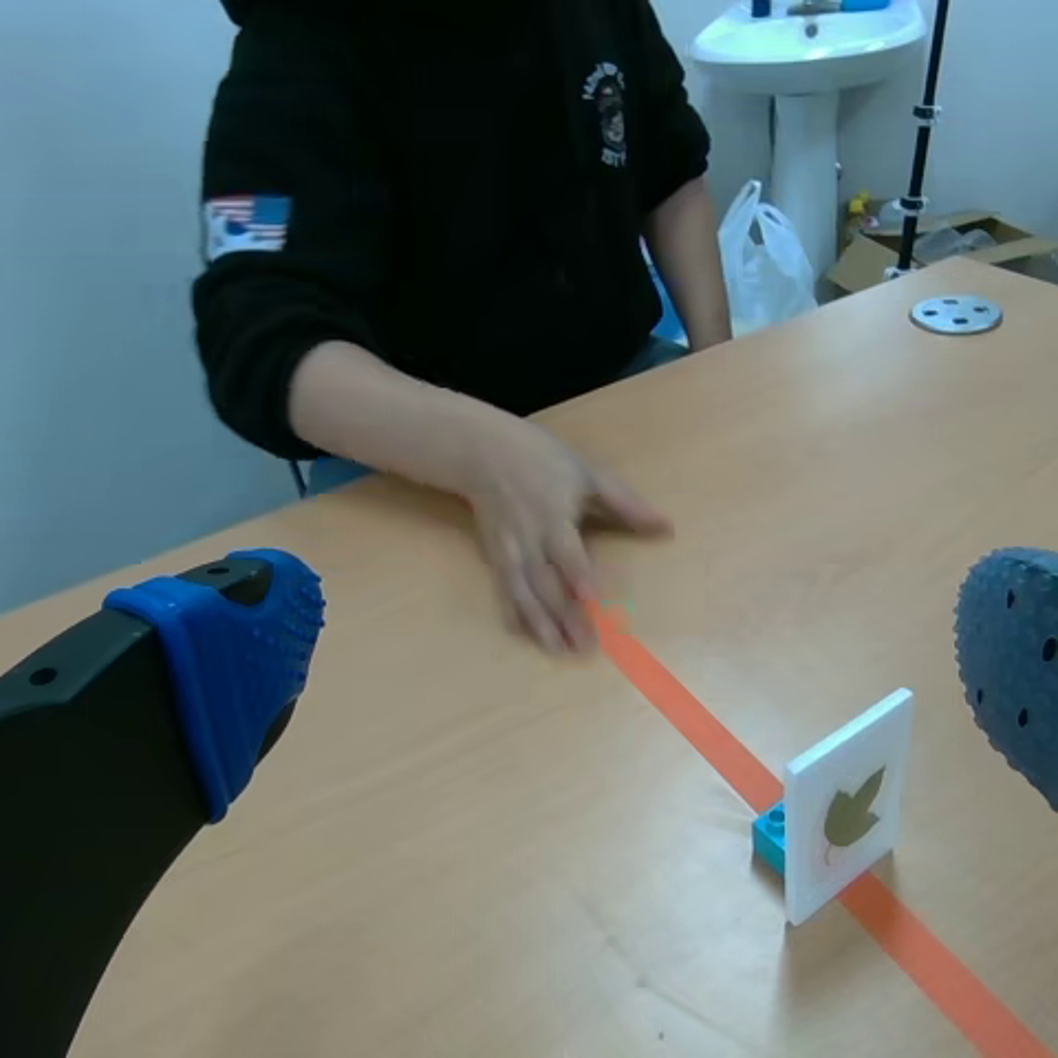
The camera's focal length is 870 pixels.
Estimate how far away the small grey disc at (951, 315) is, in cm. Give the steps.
Physical size ~ 7.6 cm
Opposite edges: (911, 315), (1001, 315)
Size in the image = 1001 - 911 = 90 px
Distance from the camera = focal length * physical size / size in the image = 870 * 7.6 / 90 = 73.5 cm
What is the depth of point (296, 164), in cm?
62.8
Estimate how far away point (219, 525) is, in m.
1.11
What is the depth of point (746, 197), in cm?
210.2
